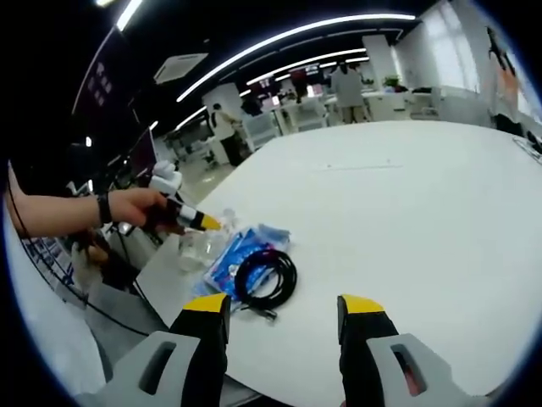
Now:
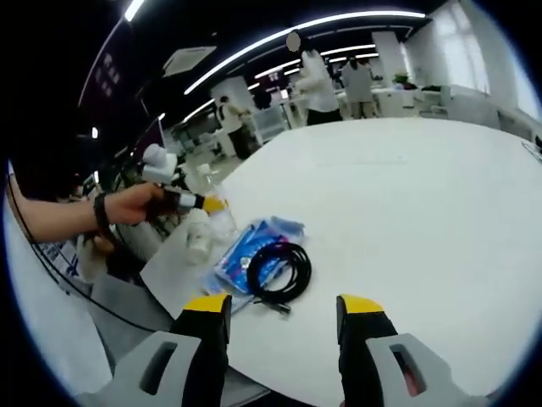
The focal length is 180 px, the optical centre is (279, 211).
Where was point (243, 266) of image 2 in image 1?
[231, 274]
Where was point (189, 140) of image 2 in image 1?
[182, 148]
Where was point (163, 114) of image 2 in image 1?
[156, 121]
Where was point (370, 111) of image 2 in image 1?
[361, 115]
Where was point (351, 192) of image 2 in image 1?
[338, 197]
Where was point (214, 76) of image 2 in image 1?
[206, 83]
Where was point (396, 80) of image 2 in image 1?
[387, 84]
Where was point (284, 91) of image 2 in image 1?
[276, 97]
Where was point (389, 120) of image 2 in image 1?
[380, 124]
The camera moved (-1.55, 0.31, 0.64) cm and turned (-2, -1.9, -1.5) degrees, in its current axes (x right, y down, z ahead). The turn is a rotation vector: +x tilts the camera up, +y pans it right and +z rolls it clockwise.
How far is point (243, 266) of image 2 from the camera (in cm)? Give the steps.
In image 1: (231, 274)
Lens distortion: small
Without the rotation = (231, 274) rotated by (2, 1.9, 1.5) degrees = (236, 265)
Parallax in x = 236 - 243 = -7 px, too small to triangulate
Depth by eye ~ 30.4 cm
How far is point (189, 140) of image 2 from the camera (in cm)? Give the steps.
In image 1: (182, 148)
Lens distortion: too large to triangulate
Depth by eye ~ 426.3 cm
